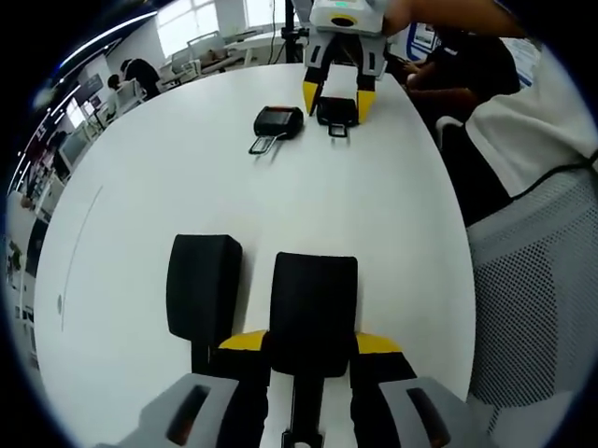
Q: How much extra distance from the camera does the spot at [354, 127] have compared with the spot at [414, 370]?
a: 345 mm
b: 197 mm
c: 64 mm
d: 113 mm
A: d
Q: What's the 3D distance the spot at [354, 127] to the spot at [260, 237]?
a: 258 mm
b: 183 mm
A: b
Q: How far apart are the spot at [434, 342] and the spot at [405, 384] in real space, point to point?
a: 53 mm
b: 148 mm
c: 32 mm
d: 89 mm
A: d
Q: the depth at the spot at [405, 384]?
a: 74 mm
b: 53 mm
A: b
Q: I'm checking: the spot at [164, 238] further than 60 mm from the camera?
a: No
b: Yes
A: b
